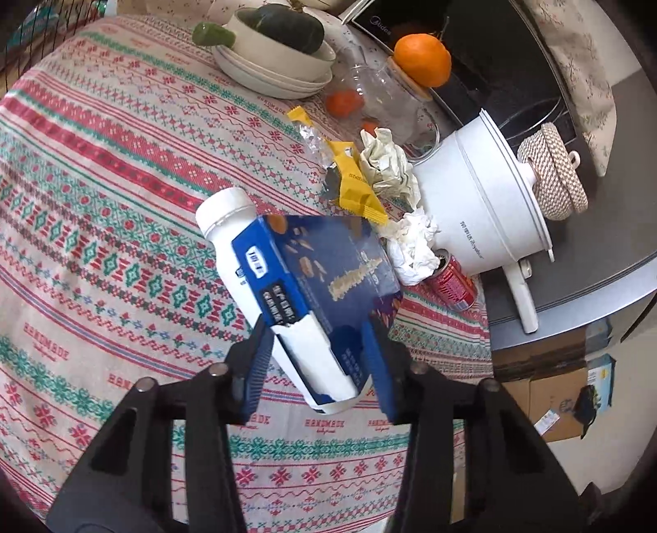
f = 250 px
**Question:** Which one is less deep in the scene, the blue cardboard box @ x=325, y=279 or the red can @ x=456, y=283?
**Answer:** blue cardboard box

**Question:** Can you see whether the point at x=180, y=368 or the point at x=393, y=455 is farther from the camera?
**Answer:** point at x=393, y=455

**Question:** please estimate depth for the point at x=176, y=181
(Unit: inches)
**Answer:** 6.5

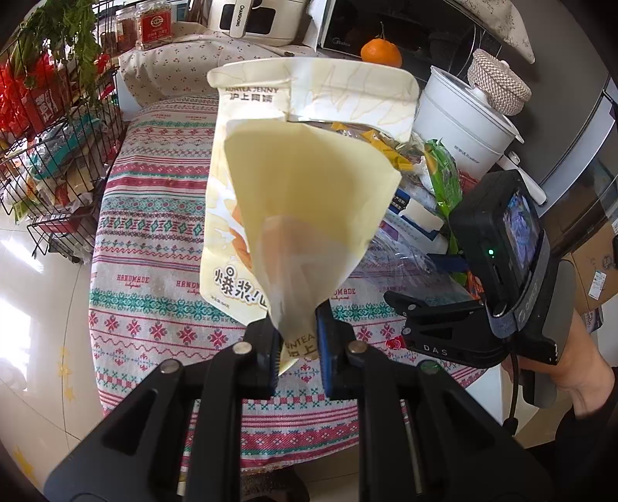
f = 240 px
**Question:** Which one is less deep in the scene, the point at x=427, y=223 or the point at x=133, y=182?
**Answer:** point at x=427, y=223

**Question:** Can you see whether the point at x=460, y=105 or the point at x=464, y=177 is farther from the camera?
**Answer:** point at x=464, y=177

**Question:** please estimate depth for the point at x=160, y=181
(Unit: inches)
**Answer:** 10.3

